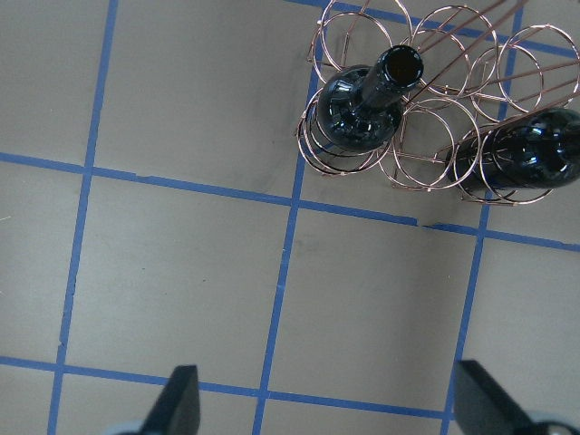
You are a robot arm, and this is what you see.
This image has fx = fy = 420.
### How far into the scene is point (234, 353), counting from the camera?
Approximately 51.4 cm

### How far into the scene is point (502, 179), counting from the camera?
Approximately 39.2 cm

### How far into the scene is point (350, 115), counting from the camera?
Approximately 32.6 cm

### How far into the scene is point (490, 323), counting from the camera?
Approximately 53.6 cm

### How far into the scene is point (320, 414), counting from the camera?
Approximately 52.7 cm

